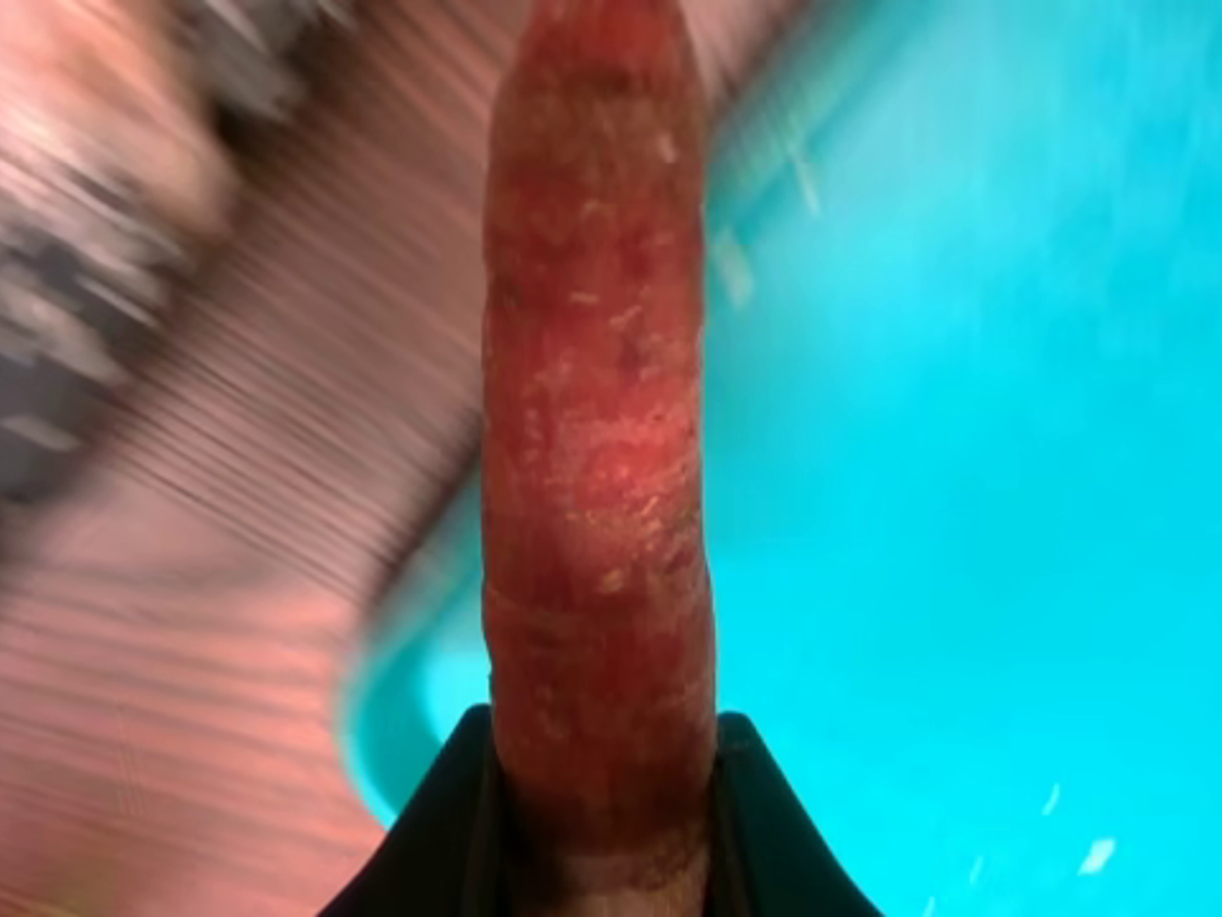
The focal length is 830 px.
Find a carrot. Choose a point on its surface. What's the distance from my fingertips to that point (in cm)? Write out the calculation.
Where the fingertips would meet: at (597, 753), depth ≈ 9.5 cm
Carrot: at (599, 627), depth ≈ 7.1 cm
Ahead = object depth - fingertip depth = 7.1 - 9.5 = -2.4 cm
Right of the fingertips ≈ 0.0 cm
Down from the fingertips ≈ -1.9 cm
Straight-line distance = √(ahead² + right² + down²) = √((-2.4)² + 0.0² + (-1.9)²) = 3.1 cm
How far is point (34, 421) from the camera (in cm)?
15.0
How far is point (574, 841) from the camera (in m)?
0.073
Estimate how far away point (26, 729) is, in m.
0.181
